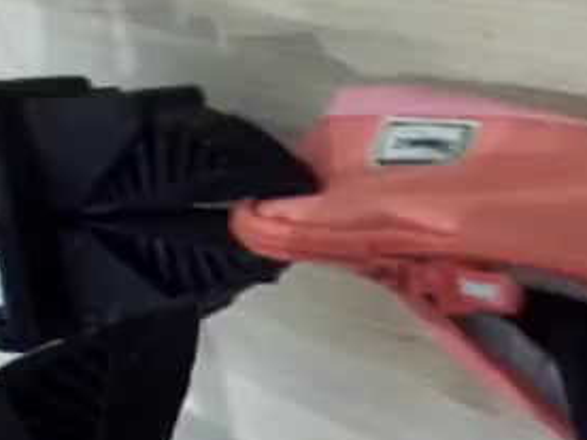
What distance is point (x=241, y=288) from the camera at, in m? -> I'd estimate 0.284 m.
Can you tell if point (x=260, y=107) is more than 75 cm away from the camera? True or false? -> false
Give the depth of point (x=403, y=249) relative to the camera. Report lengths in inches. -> The camera is 8.0 in from point (x=403, y=249).
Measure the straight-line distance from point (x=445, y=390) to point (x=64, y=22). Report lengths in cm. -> Best guess: 27.8 cm.
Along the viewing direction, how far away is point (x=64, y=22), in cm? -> Roughly 43.6 cm from the viewpoint.
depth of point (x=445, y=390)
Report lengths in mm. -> I'd say 339 mm.
